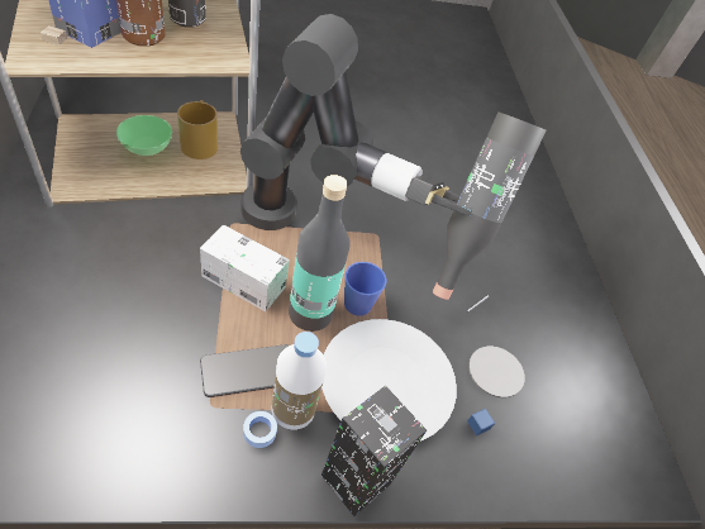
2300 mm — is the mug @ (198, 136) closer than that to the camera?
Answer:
yep
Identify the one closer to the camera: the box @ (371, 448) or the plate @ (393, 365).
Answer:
It's the box.
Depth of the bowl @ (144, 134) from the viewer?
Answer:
1150 mm.
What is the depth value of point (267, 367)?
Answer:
The camera is 867 mm from point (267, 367).
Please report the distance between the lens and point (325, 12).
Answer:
It's about 1621 mm away.
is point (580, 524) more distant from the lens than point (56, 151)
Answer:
nope
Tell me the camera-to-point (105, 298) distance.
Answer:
About 906 mm.
